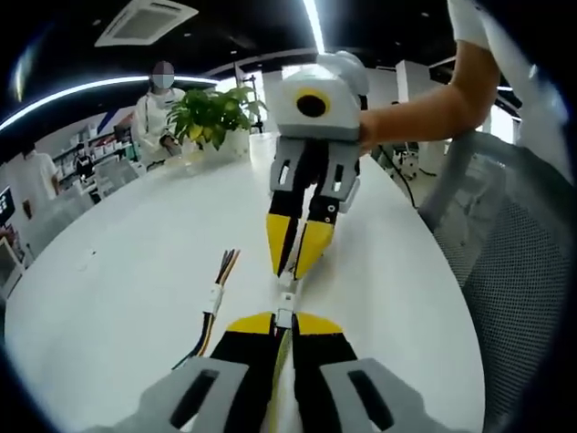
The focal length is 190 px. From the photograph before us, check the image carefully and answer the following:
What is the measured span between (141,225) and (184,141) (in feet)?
1.644

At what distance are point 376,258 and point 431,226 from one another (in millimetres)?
138

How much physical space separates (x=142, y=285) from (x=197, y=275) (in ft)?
0.269

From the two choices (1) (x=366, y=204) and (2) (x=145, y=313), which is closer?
(2) (x=145, y=313)

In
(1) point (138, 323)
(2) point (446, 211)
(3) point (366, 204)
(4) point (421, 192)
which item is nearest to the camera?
(1) point (138, 323)

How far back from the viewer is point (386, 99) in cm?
393.6

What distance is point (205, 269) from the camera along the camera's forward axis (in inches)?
8.01

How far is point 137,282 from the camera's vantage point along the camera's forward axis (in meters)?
0.182

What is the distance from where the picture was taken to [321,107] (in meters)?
0.130

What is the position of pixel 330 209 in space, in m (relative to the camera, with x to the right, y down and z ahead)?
(0.033, -0.006, 0.147)

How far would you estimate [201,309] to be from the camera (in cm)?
15.4

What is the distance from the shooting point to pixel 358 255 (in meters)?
0.205

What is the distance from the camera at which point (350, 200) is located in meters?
0.153

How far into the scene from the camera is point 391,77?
363.4 centimetres

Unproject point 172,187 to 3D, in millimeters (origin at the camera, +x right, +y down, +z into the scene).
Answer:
(-364, -95, 524)

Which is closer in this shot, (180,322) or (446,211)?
(180,322)

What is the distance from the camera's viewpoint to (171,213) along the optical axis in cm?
34.8

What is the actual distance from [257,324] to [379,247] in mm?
178

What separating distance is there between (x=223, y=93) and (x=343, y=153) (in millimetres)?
625

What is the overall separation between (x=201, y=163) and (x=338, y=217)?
0.587 meters

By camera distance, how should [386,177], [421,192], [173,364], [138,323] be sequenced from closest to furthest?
[173,364] → [138,323] → [386,177] → [421,192]

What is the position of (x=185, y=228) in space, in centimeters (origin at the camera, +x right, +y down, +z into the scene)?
(-17.3, 1.9, 29.0)

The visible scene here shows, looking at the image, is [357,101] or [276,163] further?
[276,163]
